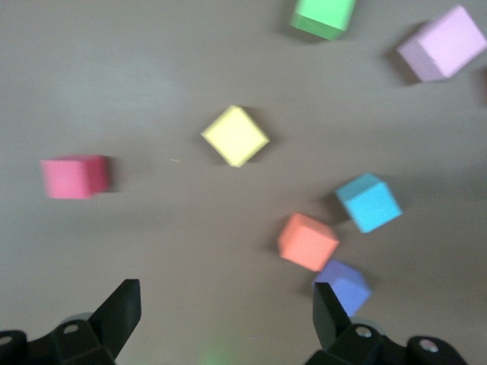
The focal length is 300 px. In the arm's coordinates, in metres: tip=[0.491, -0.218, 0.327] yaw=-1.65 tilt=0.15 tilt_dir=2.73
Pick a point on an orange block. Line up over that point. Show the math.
Orange block: at (307, 241)
Where the gripper would land: (249, 177)
Error right in the image ≈ 0.088 m
Error up in the image ≈ -0.090 m
Image right, in the arm's axes = (cos(yaw), sin(yaw)) = (cos(-1.65), sin(-1.65)) = (-0.079, -0.997)
Image up, in the arm's axes = (-sin(yaw), cos(yaw)) = (0.997, -0.079)
Move = error right × image right + error up × image up = 0.088 × (-0.079, -0.997) + (-0.090) × (0.997, -0.079) = (-0.097, -0.081) m
Target = tip + move = (0.491, -0.218) + (-0.097, -0.081) = (0.394, -0.299) m
Length of the move = √((-0.097)² + (-0.081)²) = 0.126 m
Already lined up (within 0.02 m)? 0.126 ≥ 0.02, so no
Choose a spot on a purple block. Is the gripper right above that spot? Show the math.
Purple block: at (343, 285)
Where the gripper would land: (249, 177)
Error right in the image ≈ 0.149 m
Error up in the image ≈ -0.168 m
Image right, in the arm's axes = (cos(yaw), sin(yaw)) = (cos(-1.65), sin(-1.65)) = (-0.079, -0.997)
Image up, in the arm's axes = (-sin(yaw), cos(yaw)) = (0.997, -0.079)
Move = error right × image right + error up × image up = 0.149 × (-0.079, -0.997) + (-0.168) × (0.997, -0.079) = (-0.179, -0.135) m
Target = tip + move = (0.491, -0.218) + (-0.179, -0.135) = (0.312, -0.353) m
Length of the move = √((-0.179)² + (-0.135)²) = 0.224 m
Lined up (within 0.02 m)? 0.224 ≥ 0.02, so no
